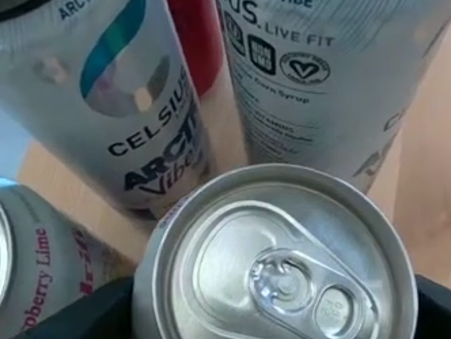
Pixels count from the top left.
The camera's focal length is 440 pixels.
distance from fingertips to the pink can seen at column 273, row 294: 2.2 centimetres
